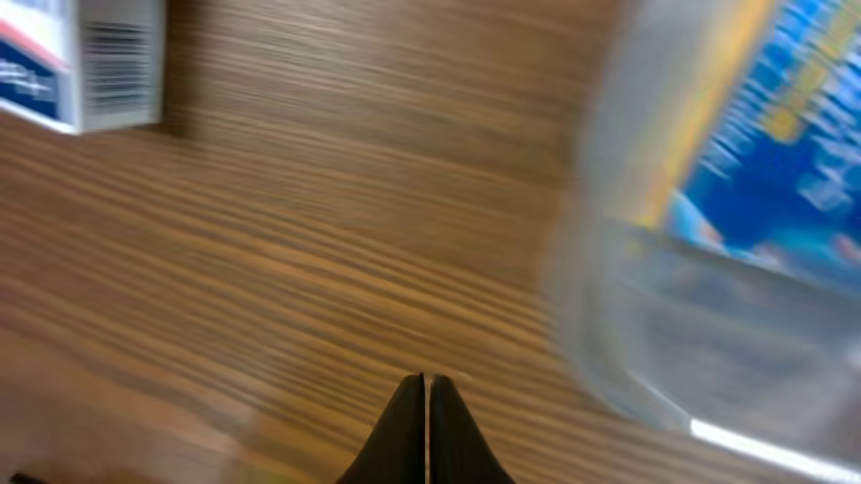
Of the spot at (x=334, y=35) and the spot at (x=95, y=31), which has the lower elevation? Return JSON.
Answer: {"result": "spot at (x=334, y=35)"}
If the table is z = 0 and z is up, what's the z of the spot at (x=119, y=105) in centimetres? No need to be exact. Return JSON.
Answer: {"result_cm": 2}
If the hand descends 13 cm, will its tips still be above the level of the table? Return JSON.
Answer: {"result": false}
